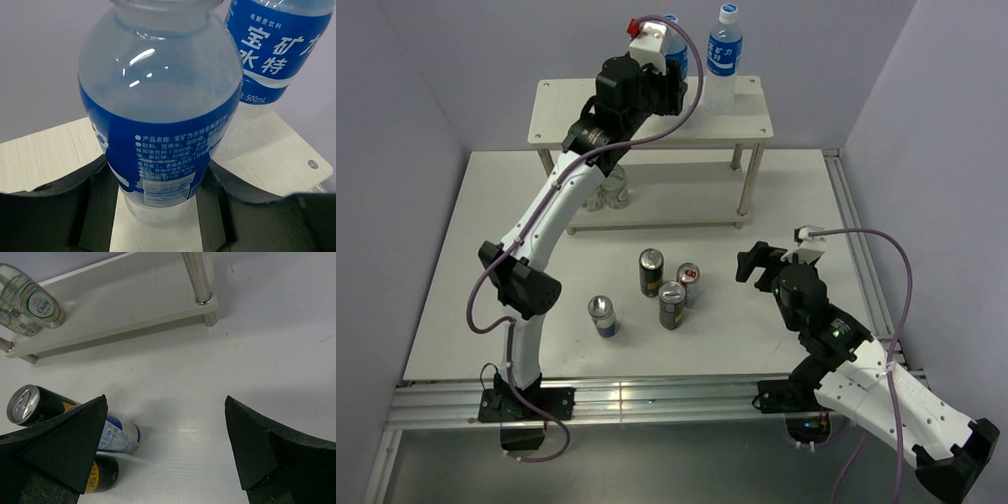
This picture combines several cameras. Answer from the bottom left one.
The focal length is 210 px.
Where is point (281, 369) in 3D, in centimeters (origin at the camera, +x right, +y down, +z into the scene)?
(17.0, -1.1, 32.0)

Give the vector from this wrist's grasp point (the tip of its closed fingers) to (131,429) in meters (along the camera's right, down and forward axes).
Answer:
(-0.060, 0.065, 0.179)

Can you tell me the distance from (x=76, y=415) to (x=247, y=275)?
42.6cm

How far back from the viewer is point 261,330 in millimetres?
356

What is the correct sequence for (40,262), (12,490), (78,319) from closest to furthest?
(12,490) < (78,319) < (40,262)

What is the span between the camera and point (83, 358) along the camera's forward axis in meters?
0.475

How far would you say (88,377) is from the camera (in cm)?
44.9

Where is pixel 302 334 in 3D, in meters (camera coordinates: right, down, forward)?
(0.211, -0.069, 0.329)

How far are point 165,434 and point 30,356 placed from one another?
41.1 cm

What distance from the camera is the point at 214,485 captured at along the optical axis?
0.292 meters

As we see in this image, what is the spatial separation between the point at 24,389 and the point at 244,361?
33.4cm

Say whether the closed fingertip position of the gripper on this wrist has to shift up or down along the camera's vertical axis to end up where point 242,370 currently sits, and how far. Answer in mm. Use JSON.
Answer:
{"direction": "up", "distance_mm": 28}

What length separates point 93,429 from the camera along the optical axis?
0.416ft

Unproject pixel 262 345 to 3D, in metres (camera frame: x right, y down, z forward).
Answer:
(0.151, -0.053, 0.345)

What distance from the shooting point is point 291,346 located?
32.8 cm

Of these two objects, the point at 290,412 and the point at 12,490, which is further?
the point at 290,412

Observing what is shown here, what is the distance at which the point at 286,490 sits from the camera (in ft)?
0.225

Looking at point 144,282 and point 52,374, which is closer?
point 144,282

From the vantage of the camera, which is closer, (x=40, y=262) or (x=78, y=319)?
(x=78, y=319)

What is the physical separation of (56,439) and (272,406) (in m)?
0.295

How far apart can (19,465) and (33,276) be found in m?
0.809

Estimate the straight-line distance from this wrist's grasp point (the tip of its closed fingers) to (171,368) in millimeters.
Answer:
240

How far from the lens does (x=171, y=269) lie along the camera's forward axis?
1.290ft

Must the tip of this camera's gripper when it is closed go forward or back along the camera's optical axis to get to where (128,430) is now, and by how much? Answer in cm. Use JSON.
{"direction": "forward", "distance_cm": 17.0}

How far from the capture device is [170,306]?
35.7 cm

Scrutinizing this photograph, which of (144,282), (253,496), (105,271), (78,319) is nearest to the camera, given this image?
(253,496)

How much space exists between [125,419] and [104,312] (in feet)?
0.712
